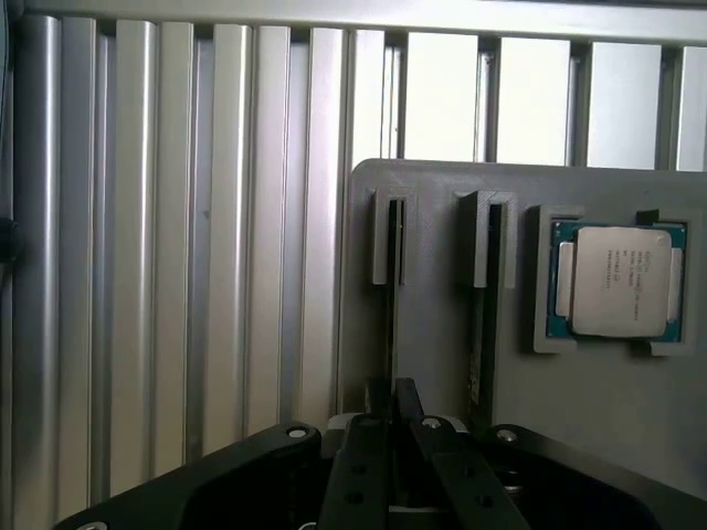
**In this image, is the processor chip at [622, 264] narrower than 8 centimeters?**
Yes

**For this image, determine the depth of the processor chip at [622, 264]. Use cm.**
About 16.4 centimeters from the camera.

